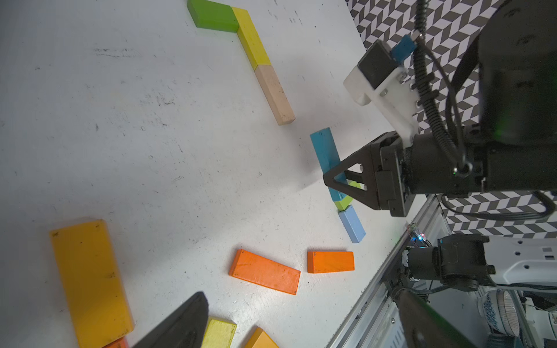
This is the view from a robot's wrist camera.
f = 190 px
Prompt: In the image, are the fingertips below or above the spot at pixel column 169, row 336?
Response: above

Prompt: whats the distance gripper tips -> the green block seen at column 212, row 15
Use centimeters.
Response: 34.6

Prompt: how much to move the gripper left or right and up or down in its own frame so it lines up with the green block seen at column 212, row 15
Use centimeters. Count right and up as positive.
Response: -11.4, 16.4

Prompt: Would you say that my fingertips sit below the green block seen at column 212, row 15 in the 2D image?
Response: yes

